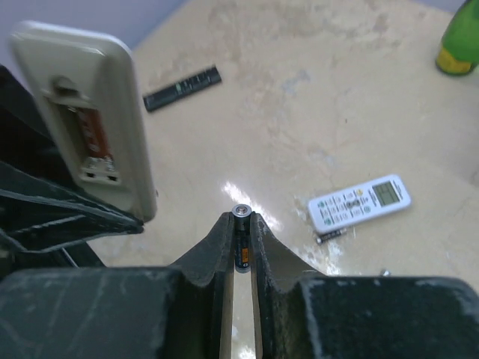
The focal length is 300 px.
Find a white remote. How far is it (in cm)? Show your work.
Pixel: (367, 201)
Edge pixels: (312, 218), (405, 189)
Apparent size = sqrt((405 - 312)^2 + (218 - 189)^2) = 97 px
Real size: about 12.8 cm
Depth = focal length * real size / apparent size = 300 * 12.8 / 97 = 39.6 cm
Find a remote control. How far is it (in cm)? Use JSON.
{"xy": [185, 87], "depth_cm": 54.0}
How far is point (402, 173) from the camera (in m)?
0.42
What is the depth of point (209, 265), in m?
0.08
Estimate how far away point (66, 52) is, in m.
0.12
